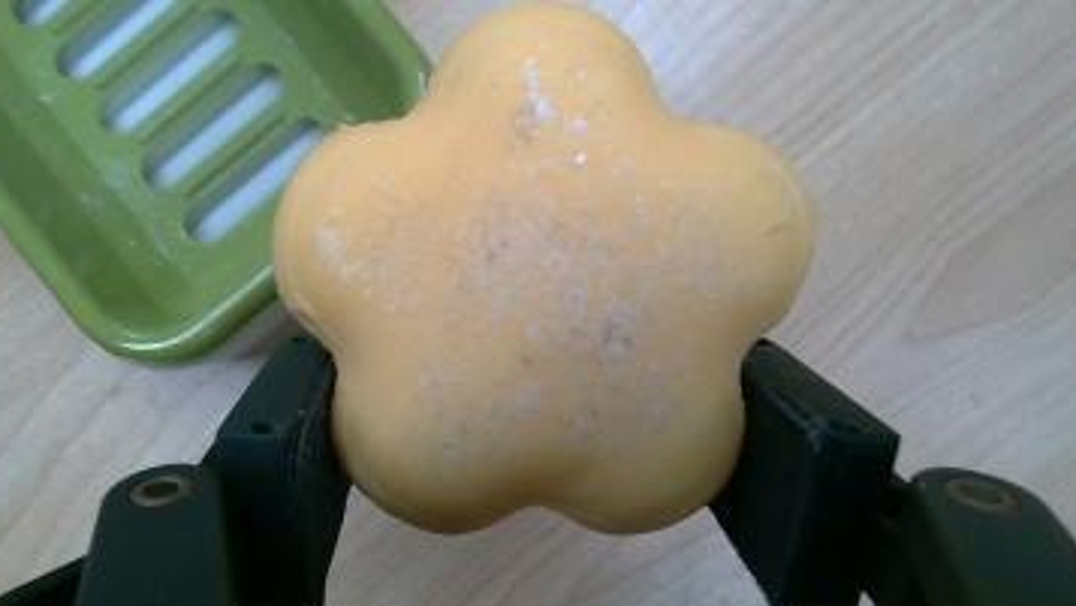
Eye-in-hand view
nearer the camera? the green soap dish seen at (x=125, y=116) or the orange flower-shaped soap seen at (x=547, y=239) the orange flower-shaped soap
